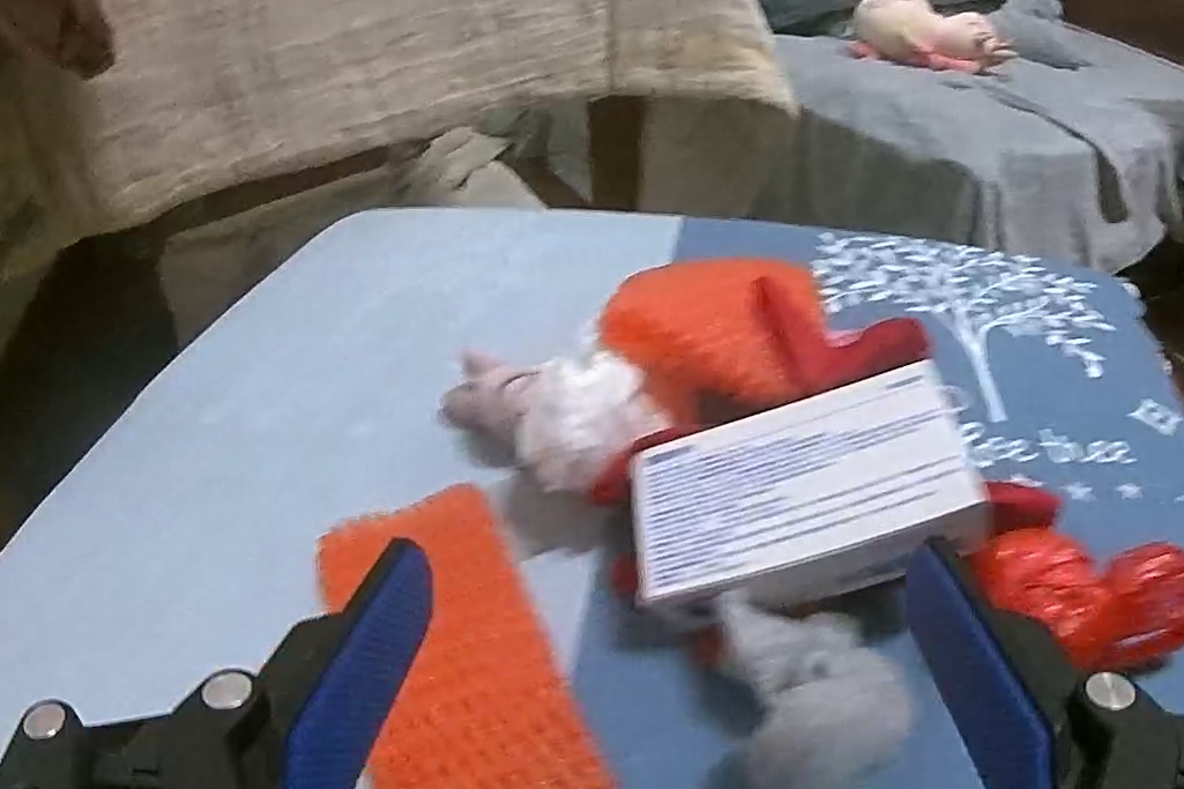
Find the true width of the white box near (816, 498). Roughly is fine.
approx. 0.06 metres
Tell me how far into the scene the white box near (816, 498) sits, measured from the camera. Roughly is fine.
approx. 0.20 metres
